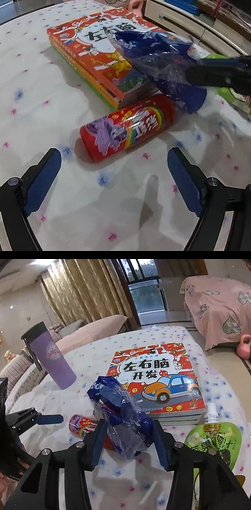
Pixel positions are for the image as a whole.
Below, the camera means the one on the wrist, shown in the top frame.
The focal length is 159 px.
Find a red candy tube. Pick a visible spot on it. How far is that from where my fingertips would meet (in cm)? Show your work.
Where the fingertips would meet: pixel (112, 148), depth ≈ 13.1 cm
Red candy tube: pixel (126, 127), depth ≈ 13.1 cm
Forward = object depth − fingertip depth = 13.1 − 13.1 = 0.0 cm
Right of the fingertips ≈ 1.2 cm
Down from the fingertips ≈ -1.8 cm
Straight-line distance = √(forward² + right² + down²) = √(0.0² + 1.2² + (-1.8)²) = 2.2 cm
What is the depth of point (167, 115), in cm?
14.8
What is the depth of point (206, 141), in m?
0.153
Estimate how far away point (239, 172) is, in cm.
12.9
